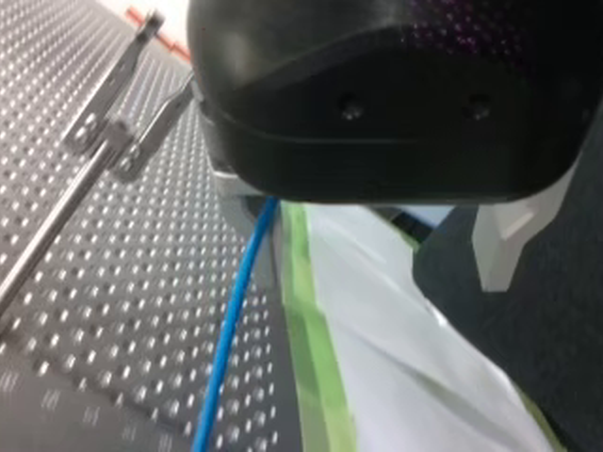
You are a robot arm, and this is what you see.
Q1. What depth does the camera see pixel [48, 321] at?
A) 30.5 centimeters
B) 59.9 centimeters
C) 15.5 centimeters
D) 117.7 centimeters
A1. A

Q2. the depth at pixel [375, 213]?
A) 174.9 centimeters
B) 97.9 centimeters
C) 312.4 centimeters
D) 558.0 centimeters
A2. B

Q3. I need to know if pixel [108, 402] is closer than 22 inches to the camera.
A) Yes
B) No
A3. A

